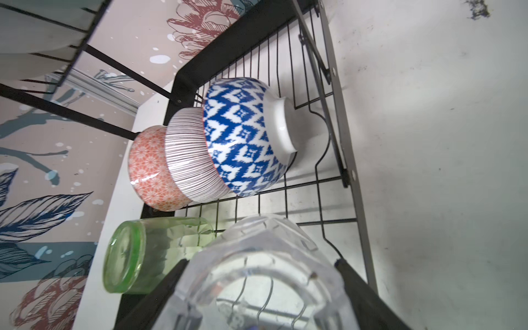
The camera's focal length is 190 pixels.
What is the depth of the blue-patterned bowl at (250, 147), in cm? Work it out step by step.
Actual size: about 6.8 cm
Opposite edges: (205, 138), (289, 135)
Apparent size = sqrt((289 - 205)^2 + (138 - 135)^2) = 84 px
Depth = focal length * actual size / apparent size = 190 * 6.8 / 84 = 15.4 cm
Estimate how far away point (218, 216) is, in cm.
25.0
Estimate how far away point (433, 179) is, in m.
0.15
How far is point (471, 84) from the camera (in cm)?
15.4
